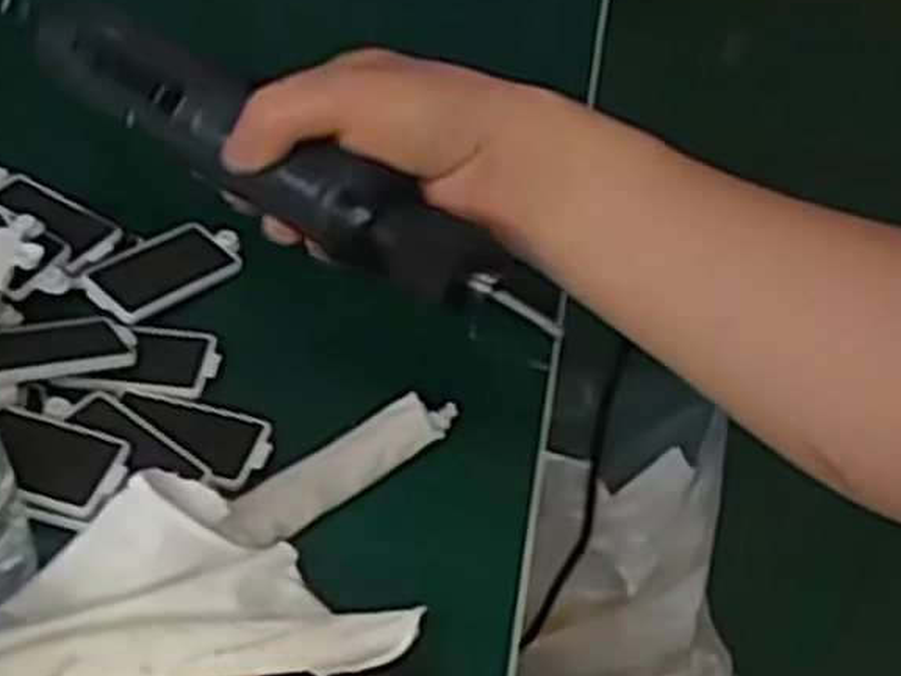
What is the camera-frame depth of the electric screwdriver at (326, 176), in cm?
47.3
